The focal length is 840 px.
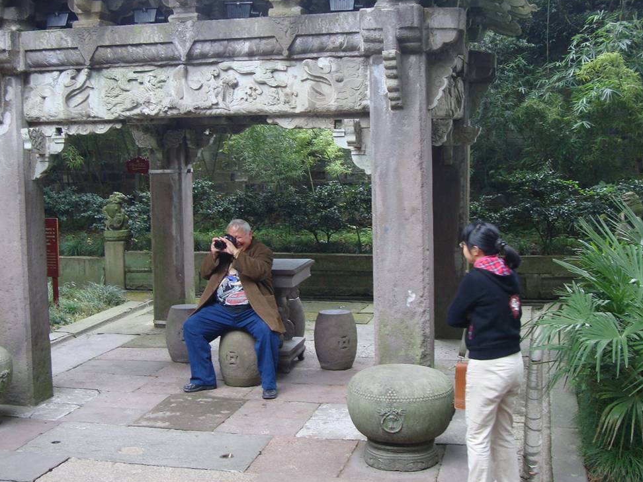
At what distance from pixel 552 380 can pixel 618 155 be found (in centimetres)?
1004

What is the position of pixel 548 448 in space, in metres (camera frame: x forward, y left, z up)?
(5.65, -1.49, -1.36)

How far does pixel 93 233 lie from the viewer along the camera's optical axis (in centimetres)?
1598

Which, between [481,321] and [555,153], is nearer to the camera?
[481,321]

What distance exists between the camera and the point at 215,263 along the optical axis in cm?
718

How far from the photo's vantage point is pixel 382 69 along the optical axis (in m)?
5.80

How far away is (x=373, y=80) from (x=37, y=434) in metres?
3.52

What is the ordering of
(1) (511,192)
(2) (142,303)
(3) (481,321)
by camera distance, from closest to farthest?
(3) (481,321)
(2) (142,303)
(1) (511,192)

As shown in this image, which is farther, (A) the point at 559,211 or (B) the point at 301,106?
(A) the point at 559,211

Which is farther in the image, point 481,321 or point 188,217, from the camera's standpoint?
point 188,217

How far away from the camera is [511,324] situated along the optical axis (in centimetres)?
459

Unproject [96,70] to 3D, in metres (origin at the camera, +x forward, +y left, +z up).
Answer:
(6.31, 1.73, 1.31)

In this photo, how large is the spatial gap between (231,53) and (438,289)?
370 centimetres

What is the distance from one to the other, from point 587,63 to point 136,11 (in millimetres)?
9378

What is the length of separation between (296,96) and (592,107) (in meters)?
8.77

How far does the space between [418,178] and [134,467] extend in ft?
8.89

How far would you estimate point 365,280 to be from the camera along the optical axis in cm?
1269

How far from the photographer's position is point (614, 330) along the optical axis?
16.3ft

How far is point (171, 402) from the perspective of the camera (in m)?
6.89

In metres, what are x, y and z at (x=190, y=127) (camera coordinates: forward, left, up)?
(9.29, 1.47, 1.28)

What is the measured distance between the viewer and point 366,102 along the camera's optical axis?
588 centimetres

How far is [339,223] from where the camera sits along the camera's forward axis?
13.4 metres

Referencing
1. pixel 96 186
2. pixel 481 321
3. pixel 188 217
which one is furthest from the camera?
pixel 96 186
